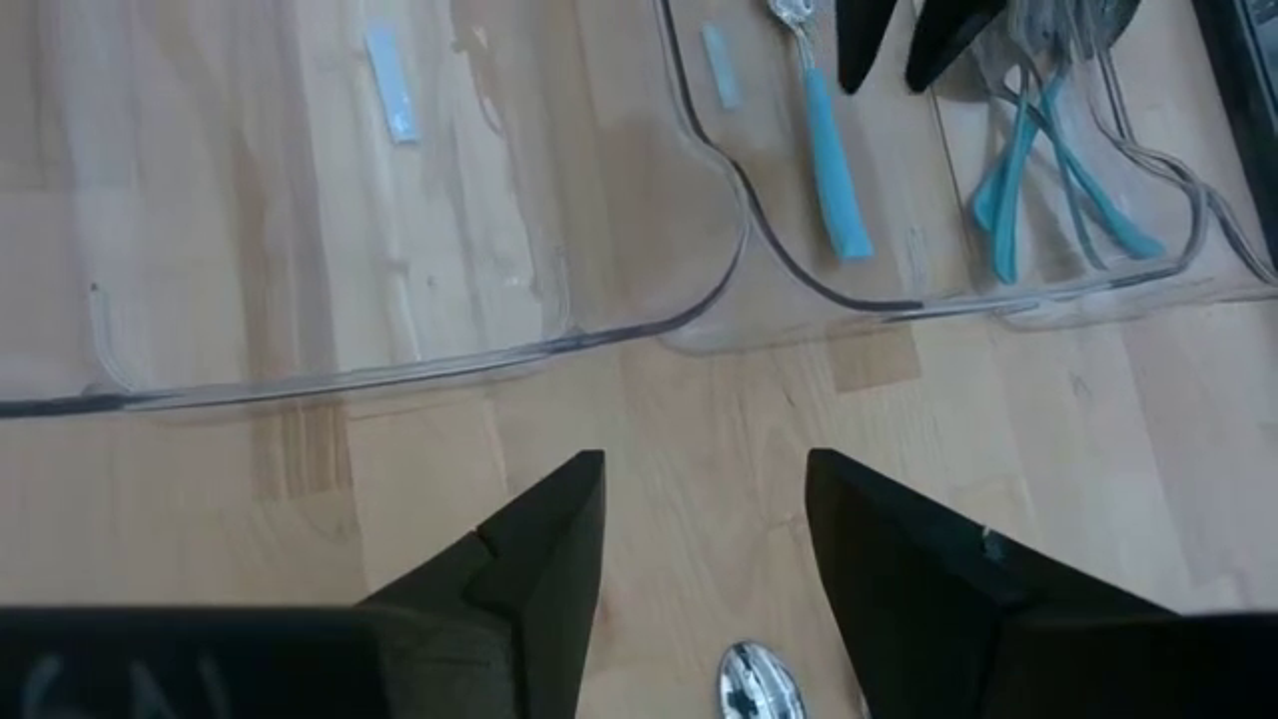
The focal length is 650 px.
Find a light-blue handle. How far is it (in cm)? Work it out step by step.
Location: (835, 190)
Opposite edges: (805, 80), (855, 258)
Size in pixels = sqrt((855 - 805)**2 + (258 - 80)**2) = 185 px
Real size ~ 8.5 cm
Depth = focal length * real size / size in pixels = 650 * 8.5 / 185 = 29.9 cm
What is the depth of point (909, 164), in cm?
30.4
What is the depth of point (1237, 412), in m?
0.36
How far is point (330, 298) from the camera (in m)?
0.21
